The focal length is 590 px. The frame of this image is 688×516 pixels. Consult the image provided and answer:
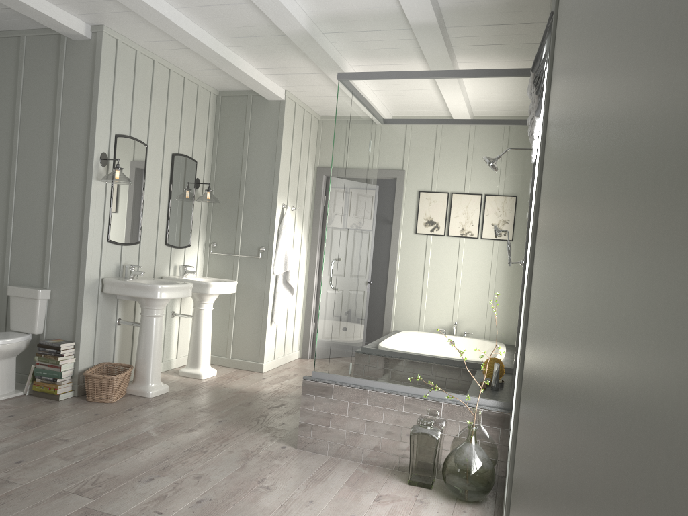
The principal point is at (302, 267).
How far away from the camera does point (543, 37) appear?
2.16 metres

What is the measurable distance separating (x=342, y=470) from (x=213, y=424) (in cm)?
108

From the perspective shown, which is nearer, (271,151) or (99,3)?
(99,3)

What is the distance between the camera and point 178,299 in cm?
571

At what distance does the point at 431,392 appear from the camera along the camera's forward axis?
3465 mm

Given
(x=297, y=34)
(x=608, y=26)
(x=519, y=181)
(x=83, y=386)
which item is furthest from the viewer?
(x=83, y=386)

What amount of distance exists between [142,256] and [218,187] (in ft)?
4.33

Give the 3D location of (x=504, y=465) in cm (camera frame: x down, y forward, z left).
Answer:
(110, 330, -112)

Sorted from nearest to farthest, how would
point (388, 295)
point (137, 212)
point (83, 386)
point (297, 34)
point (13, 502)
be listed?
point (13, 502) → point (388, 295) → point (297, 34) → point (83, 386) → point (137, 212)

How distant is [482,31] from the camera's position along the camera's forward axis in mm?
3908

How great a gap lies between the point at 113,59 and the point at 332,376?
2920 millimetres

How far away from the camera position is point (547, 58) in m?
2.29

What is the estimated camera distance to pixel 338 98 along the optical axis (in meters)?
3.68

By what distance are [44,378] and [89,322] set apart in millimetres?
509

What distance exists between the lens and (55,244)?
456 centimetres

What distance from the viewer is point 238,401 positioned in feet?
15.6

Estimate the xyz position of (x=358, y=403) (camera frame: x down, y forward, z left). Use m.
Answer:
(0.82, 3.59, -0.34)

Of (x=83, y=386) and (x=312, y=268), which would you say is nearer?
(x=83, y=386)

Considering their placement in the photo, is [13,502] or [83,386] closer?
[13,502]

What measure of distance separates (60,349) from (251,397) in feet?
5.03

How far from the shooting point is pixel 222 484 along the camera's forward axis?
10.1ft

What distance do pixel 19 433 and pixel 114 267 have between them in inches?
61.4

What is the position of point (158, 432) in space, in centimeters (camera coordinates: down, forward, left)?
(106, 383, 93)
